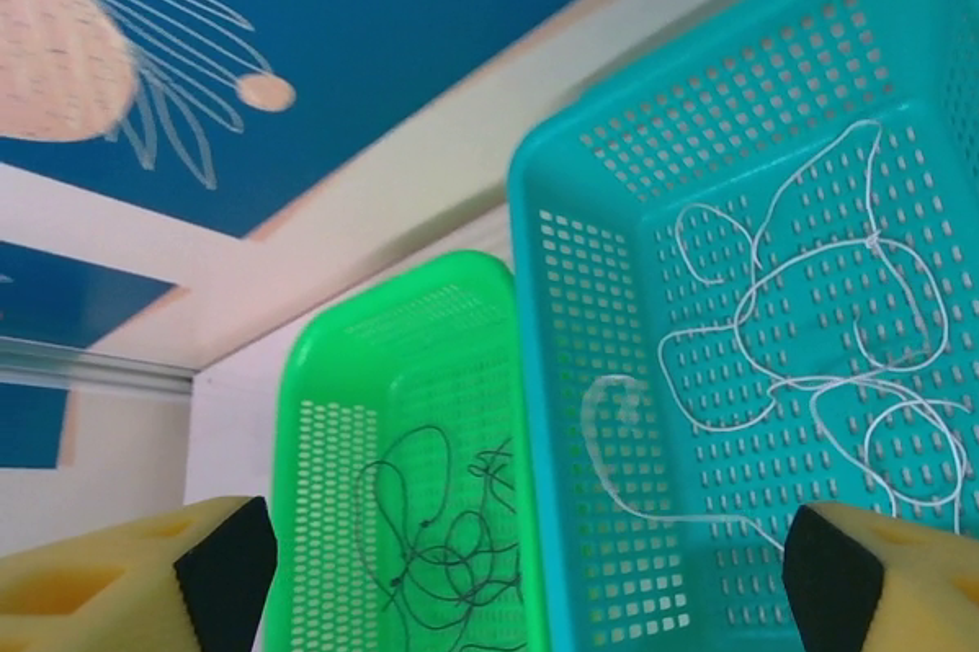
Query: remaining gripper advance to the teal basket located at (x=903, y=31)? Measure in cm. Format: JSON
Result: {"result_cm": 28.2}
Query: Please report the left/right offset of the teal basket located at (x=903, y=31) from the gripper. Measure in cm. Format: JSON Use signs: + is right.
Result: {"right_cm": 19.0}
